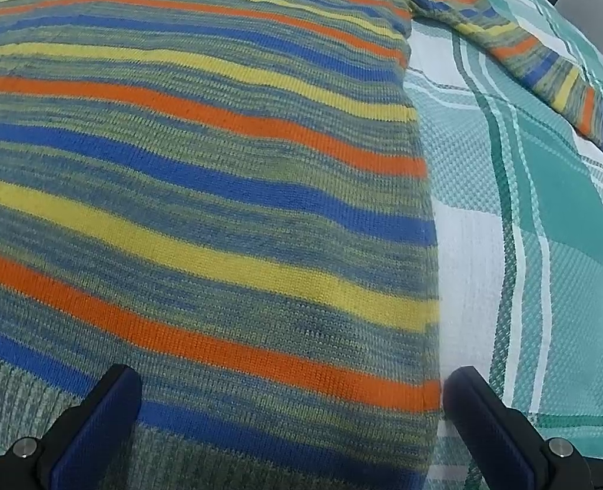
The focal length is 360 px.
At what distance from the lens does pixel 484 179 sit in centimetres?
15.2

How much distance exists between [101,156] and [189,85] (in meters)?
0.049

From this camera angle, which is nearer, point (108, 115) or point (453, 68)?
point (108, 115)

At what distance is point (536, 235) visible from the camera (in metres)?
0.145

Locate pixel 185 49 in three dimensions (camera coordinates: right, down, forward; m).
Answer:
(-0.053, -0.091, 0.147)

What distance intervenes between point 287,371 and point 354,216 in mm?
57

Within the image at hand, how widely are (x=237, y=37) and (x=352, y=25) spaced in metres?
0.070

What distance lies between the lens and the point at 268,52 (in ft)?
0.515

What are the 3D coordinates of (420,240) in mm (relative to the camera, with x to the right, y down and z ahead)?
(42, -2, 127)

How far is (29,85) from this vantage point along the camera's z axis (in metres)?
0.123

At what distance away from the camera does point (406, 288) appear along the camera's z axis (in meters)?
0.117

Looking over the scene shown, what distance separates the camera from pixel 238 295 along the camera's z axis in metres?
0.104

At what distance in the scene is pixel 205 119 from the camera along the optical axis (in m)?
0.130

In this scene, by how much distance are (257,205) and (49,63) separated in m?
0.130

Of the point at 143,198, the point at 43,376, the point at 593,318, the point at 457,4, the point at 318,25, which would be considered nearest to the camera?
the point at 43,376

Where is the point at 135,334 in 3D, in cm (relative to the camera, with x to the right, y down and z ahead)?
(-4.7, 2.5, 9.4)

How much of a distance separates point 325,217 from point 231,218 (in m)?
0.031

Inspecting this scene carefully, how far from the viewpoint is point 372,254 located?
0.120 m

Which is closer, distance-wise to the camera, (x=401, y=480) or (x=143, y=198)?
(x=401, y=480)

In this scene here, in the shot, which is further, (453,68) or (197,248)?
(453,68)

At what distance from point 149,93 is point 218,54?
39mm

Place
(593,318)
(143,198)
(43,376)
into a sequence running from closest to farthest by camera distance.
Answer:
1. (43,376)
2. (143,198)
3. (593,318)

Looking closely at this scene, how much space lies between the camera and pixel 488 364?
111mm
